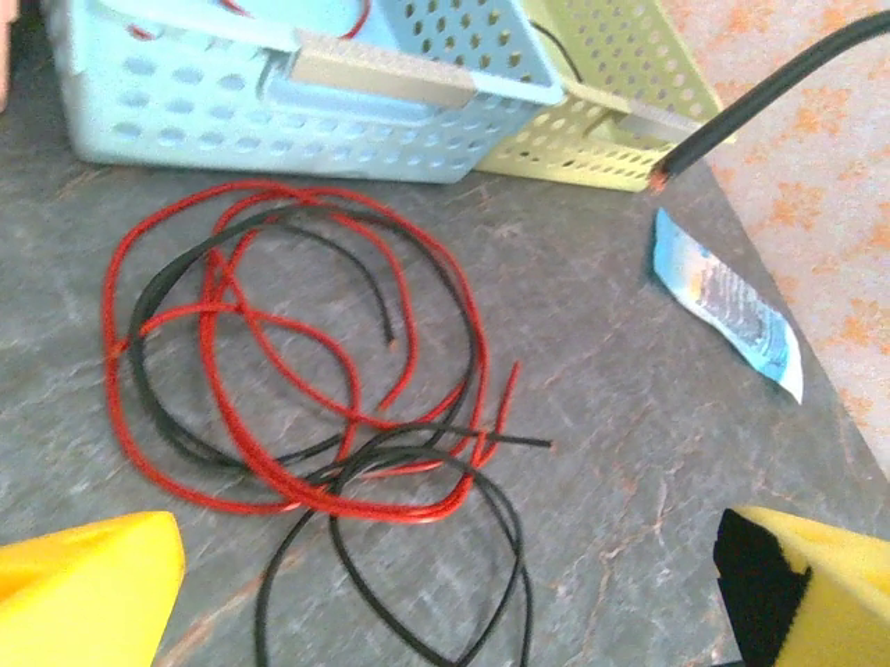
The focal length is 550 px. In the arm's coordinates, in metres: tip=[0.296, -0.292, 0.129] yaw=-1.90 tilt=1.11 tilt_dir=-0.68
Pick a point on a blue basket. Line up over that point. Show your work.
Blue basket: at (174, 82)
Where the gripper would land: (246, 598)
Offset right in the picture ≈ -0.068 m
Offset up in the picture ≈ 0.148 m
Picture right, in the arm's axes = (cos(yaw), sin(yaw)) = (cos(-1.90), sin(-1.90)) = (-0.323, -0.946)
Picture up, in the arm's axes = (-sin(yaw), cos(yaw)) = (0.946, -0.323)
Move = offset right × picture right + offset up × picture up = -0.068 × (-0.323, -0.946) + 0.148 × (0.946, -0.323) = (0.162, 0.017) m
Target = tip + move = (0.296, -0.292) + (0.162, 0.017) = (0.458, -0.275) m
Length of the move = √(0.162² + 0.017²) = 0.163 m
Already lined up (within 0.02 m)? 0.163 ≥ 0.02, so no
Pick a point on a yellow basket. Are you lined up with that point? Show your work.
Yellow basket: at (634, 114)
Where the gripper would land: (246, 598)
Offset right in the picture ≈ 0.149 m
Offset up in the picture ≈ 0.250 m
Picture right, in the arm's axes = (cos(yaw), sin(yaw)) = (cos(-1.90), sin(-1.90)) = (-0.323, -0.946)
Picture up, in the arm's axes = (-sin(yaw), cos(yaw)) = (0.946, -0.323)
Move = offset right × picture right + offset up × picture up = 0.149 × (-0.323, -0.946) + 0.250 × (0.946, -0.323) = (0.188, -0.222) m
Target = tip + move = (0.296, -0.292) + (0.188, -0.222) = (0.484, -0.514) m
Length of the move = √(0.188² + (-0.222)²) = 0.291 m
Lined up (within 0.02 m)? 0.291 ≥ 0.02, so no
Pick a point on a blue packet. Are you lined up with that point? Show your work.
Blue packet: at (702, 284)
Where the gripper would land: (246, 598)
Offset right in the picture ≈ 0.311 m
Offset up in the picture ≈ 0.239 m
Picture right, in the arm's axes = (cos(yaw), sin(yaw)) = (cos(-1.90), sin(-1.90)) = (-0.323, -0.946)
Picture up, in the arm's axes = (-sin(yaw), cos(yaw)) = (0.946, -0.323)
Move = offset right × picture right + offset up × picture up = 0.311 × (-0.323, -0.946) + 0.239 × (0.946, -0.323) = (0.126, -0.371) m
Target = tip + move = (0.296, -0.292) + (0.126, -0.371) = (0.422, -0.663) m
Length of the move = √(0.126² + (-0.371)²) = 0.392 m
Lined up (within 0.02 m)? 0.392 ≥ 0.02, so no
